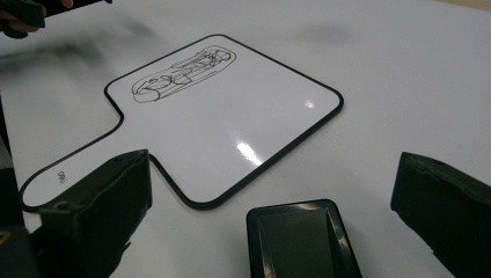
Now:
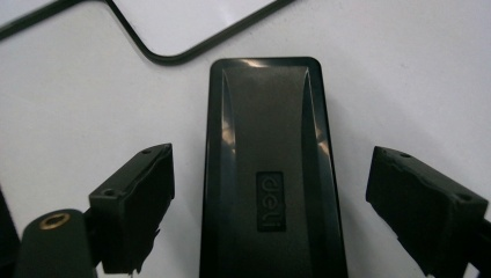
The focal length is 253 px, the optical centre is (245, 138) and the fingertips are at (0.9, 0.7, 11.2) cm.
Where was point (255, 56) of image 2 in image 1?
[280, 200]
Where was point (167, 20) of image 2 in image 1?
[201, 170]
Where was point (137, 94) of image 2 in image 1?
[179, 239]
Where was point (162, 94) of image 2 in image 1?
[201, 237]
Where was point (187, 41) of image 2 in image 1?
[218, 188]
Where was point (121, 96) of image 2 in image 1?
[165, 242]
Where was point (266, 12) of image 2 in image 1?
[280, 155]
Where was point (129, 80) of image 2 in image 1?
[171, 226]
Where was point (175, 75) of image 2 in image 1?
[211, 218]
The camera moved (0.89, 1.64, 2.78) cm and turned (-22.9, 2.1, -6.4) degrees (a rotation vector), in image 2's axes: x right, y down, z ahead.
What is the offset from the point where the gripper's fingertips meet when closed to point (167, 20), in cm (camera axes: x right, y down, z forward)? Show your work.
Same point in image 1: (201, 170)
Lens distortion: small
Without the rotation = (201, 170) rotated by (22.9, -2.1, 6.4) degrees = (192, 61)
Disparity in y = 61 - 20 = 41 px
Pixels from centre = 61 - 138 = -77 px
Depth = (focal length · move down - pixels from centre · move ahead) / disparity = (253 · 1.64 - (-77) · 2.78) / 41 = (414.92 - (-214.06)) / 41 = 628.98 / 41 = 15.3 cm
Right of the camera = (x - centre x) · depth / focal length = (167 - 245) · 15.3 / 253 = -4.7 cm
Down from the camera = (y - centre y) · depth / focal length = (20 - 138) · 15.3 / 253 = -7.1 cm
Offset = (right, down, depth) - fingertips = (-4.7, -7.1, 15.3) - (0.9, 0.7, 11.2) = (-5.6, -7.8, 4.1) cm
Between the fingers? no
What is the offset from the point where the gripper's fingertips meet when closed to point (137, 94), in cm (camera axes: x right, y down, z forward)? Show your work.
Same point in image 1: (179, 239)
Lens distortion: small
Without the rotation = (179, 239) rotated by (22.9, -2.1, 6.4) degrees = (169, 126)
Disparity in x = 169 - 137 = 32 px
Pixels from centre = 169 - 245 = -76 px
Depth = (focal length · move right - pixels from centre · move ahead) / disparity = (253 · 0.89 - (-76) · 2.78) / 32 = (225.17 - (-211.28)) / 32 = 436.45 / 32 = 13.6 cm
Right of the camera = (x - centre x) · depth / focal length = (137 - 245) · 13.6 / 253 = -5.8 cm
Down from the camera = (y - centre y) · depth / focal length = (94 - 138) · 13.6 / 253 = -2.4 cm
Offset = (right, down, depth) - fingertips = (-5.8, -2.4, 13.6) - (0.9, 0.7, 11.2) = (-6.7, -3.1, 2.4) cm
Between the fingers? no
